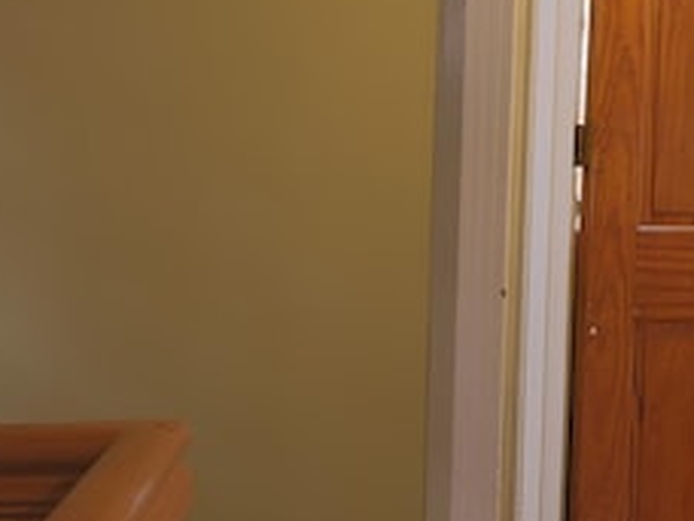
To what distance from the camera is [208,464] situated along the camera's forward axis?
6.17 ft

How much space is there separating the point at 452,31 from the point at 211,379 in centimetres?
82

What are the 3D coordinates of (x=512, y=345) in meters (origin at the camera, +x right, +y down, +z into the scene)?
(0.30, 0.15, 1.71)

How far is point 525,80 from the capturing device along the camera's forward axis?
1.66m

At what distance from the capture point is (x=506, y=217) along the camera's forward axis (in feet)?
5.52

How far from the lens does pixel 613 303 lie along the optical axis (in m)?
1.79

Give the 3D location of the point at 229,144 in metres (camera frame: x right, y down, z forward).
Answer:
(-0.23, -0.23, 1.83)

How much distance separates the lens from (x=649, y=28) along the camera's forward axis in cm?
176

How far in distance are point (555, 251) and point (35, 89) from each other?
106 cm

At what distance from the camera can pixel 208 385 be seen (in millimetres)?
1876

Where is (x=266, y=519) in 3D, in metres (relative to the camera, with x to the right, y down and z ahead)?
(-0.16, 0.51, 1.88)

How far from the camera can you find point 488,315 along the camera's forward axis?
1.71 metres

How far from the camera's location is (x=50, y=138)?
188 cm

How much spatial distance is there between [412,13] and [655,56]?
476mm

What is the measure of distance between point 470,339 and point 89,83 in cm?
89

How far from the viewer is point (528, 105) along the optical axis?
1669 mm

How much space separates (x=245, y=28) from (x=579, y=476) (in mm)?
1071

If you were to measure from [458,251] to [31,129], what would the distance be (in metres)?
0.88
